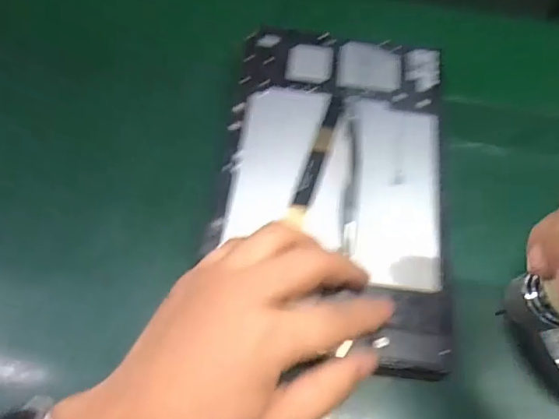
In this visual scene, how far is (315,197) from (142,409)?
16.4 cm

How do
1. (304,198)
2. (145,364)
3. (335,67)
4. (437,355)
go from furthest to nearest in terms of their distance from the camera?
(335,67) → (304,198) → (437,355) → (145,364)

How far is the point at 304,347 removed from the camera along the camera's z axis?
0.21 m

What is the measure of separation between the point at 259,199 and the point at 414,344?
126mm

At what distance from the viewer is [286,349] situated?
0.669ft

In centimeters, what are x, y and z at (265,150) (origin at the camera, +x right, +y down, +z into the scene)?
(-1.0, -4.0, 32.3)

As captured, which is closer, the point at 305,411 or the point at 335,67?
the point at 305,411

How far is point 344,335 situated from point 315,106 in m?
0.18

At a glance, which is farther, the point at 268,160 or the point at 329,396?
the point at 268,160

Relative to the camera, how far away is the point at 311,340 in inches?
8.30

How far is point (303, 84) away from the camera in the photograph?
348 mm

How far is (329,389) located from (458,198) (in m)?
0.18

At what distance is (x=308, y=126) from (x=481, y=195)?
0.433ft

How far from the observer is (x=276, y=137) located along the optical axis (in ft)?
1.07

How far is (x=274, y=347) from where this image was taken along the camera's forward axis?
0.20 m

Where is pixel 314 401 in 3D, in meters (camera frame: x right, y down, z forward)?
(0.017, 0.091, 0.228)

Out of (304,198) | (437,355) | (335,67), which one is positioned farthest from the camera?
(335,67)

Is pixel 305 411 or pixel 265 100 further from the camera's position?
pixel 265 100

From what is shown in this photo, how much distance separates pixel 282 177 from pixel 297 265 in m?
0.09

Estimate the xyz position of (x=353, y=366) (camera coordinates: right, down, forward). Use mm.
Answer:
(37, 79, 240)

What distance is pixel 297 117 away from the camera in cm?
33.4

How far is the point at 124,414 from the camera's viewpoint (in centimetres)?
20.3

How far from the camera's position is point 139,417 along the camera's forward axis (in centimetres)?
20.0
